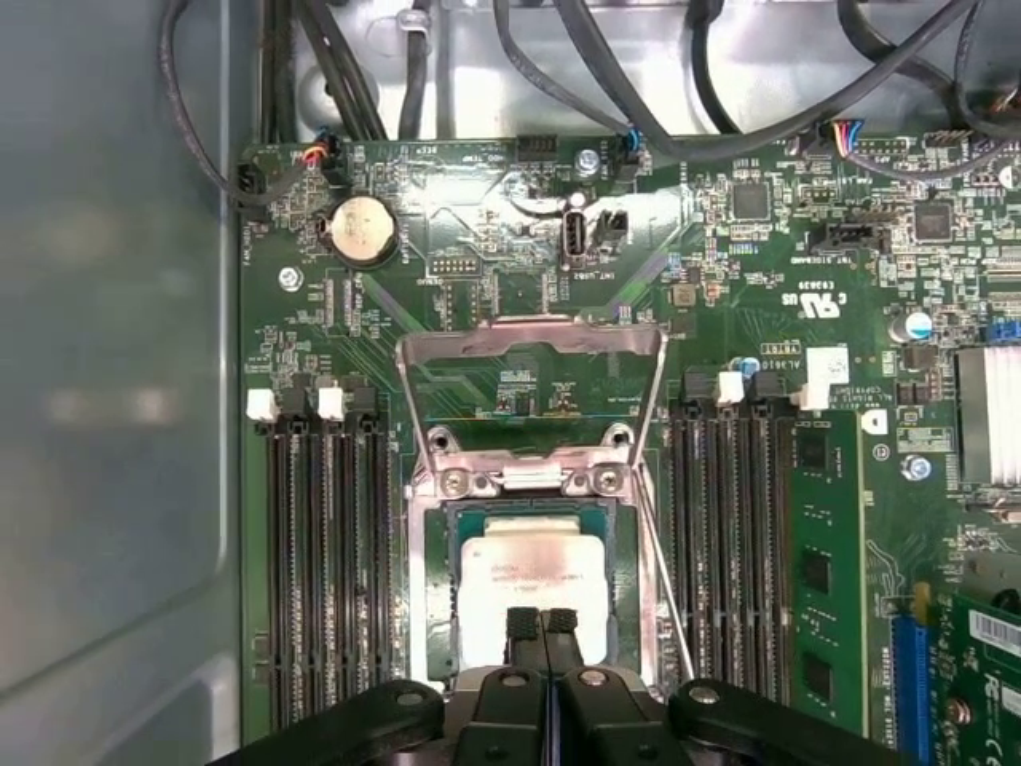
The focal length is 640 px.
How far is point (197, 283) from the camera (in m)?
0.18
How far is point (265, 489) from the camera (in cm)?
19.4
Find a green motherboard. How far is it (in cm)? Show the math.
Location: (756, 323)
Edge pixels: (243, 438), (980, 455)
Size in the image = √((980 - 243)² + (455 - 438)²) = 737 px
Real size ≈ 22.6 cm
Depth = focal length × real size / size in the image = 640 × 22.6 / 737 = 19.6 cm
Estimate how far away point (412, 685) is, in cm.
10.5
